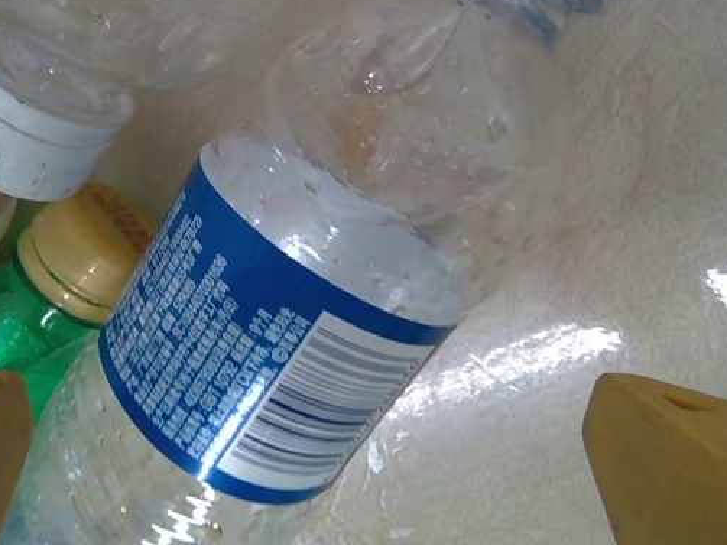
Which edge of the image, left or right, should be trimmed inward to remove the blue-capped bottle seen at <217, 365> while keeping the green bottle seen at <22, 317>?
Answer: right
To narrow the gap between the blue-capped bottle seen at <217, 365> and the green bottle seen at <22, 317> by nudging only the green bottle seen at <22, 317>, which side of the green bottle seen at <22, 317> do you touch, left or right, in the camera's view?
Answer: left
